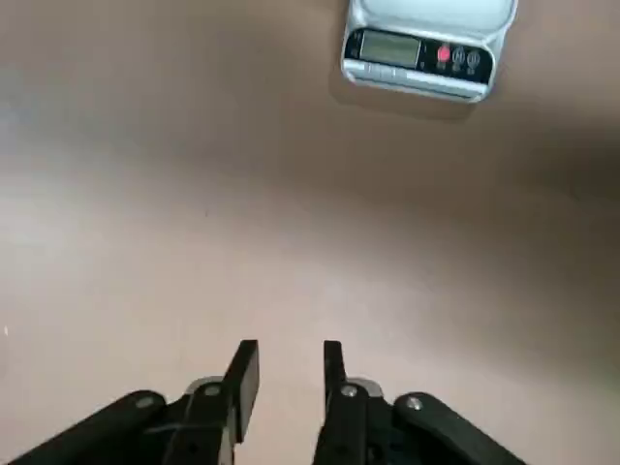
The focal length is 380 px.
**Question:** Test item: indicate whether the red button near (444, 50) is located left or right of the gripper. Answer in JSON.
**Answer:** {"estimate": "right"}

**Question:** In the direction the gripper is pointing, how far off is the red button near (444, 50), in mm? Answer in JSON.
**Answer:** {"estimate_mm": 225}

